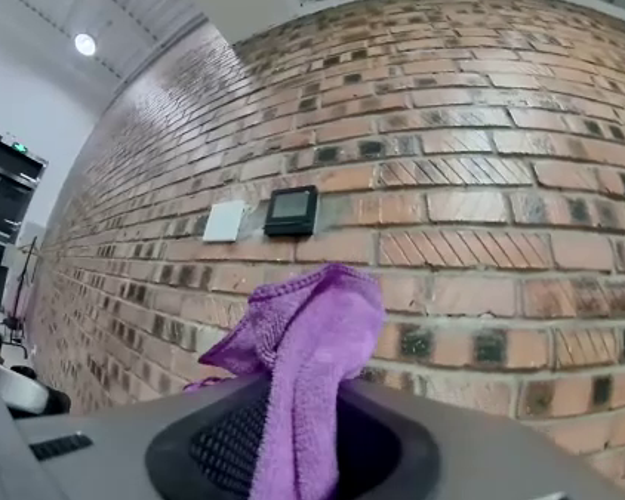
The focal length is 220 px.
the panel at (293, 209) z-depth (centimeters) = 37
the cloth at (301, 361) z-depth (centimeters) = 9
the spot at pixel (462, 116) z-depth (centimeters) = 32
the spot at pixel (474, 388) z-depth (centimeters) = 20
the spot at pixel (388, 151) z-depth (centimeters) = 36
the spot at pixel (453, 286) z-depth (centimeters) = 25
